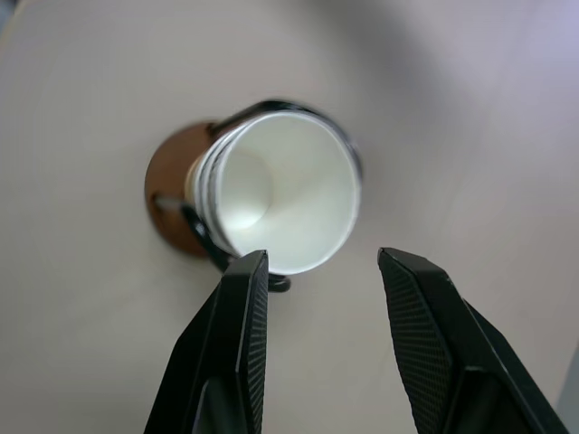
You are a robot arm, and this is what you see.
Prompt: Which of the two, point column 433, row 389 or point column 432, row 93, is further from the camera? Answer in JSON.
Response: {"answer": "point column 432, row 93"}

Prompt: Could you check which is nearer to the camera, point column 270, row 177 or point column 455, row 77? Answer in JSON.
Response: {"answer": "point column 270, row 177"}

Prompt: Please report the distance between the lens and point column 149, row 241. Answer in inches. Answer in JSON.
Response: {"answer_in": 9.9}

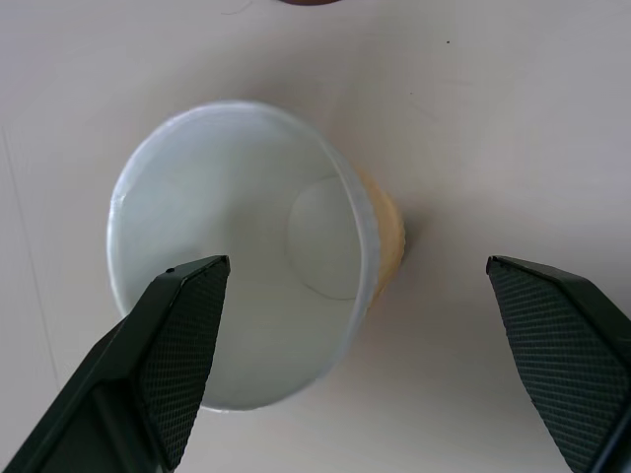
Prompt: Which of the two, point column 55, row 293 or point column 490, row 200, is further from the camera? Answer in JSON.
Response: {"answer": "point column 55, row 293"}

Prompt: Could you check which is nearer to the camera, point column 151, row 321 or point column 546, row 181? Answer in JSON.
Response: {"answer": "point column 151, row 321"}

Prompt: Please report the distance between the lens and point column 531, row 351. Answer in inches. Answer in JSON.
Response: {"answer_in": 3.3}

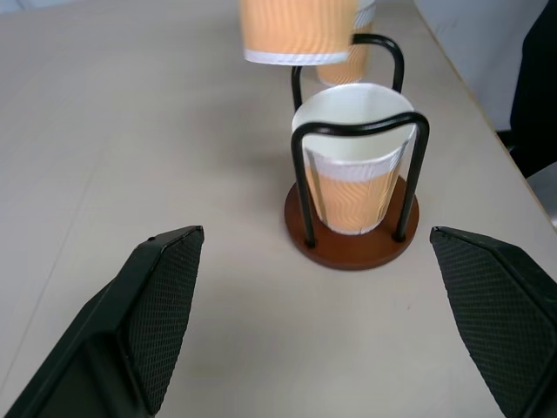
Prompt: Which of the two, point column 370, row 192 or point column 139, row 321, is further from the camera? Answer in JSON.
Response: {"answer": "point column 370, row 192"}

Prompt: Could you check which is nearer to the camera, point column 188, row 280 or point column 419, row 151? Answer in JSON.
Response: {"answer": "point column 188, row 280"}

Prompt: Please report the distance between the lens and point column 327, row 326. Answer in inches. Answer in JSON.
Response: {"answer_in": 9.2}

